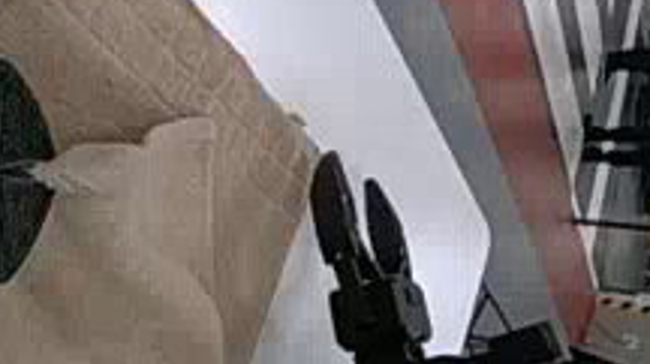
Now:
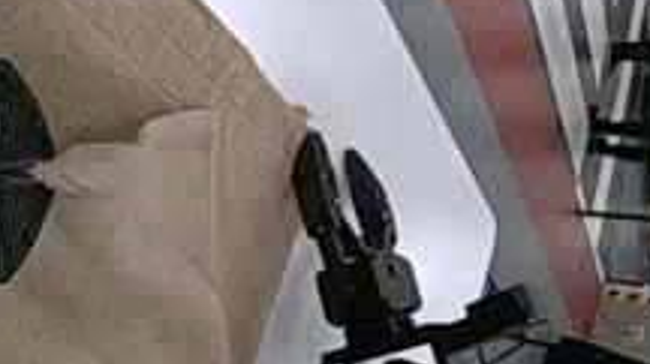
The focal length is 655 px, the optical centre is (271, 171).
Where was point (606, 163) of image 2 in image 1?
[600, 172]
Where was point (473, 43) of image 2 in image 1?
[469, 51]
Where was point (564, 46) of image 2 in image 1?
[559, 56]
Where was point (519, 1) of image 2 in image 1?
[515, 11]
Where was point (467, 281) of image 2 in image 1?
[461, 289]
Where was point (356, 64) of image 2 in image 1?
[352, 73]
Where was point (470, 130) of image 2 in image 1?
[466, 138]
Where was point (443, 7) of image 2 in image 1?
[439, 15]
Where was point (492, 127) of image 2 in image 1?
[487, 135]
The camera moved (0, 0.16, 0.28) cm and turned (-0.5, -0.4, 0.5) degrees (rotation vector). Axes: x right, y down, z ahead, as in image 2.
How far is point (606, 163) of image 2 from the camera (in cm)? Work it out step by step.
Same point in image 1: (600, 172)
Lens distortion: small
Corrected for the turn = (600, 172) rotated by (0.5, 0.4, -0.5) degrees = (606, 163)
Parallax in x = 606 − 606 = 0 px, too small to triangulate
Depth ≈ 629.9 cm
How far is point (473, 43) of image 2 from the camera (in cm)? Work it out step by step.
Same point in image 1: (469, 51)
Lens distortion: small
Corrected for the turn = (469, 51) rotated by (0.5, 0.4, -0.5) degrees = (473, 43)
Parallax in x = 473 − 473 = 0 px, too small to triangulate
Depth ≈ 316.1 cm
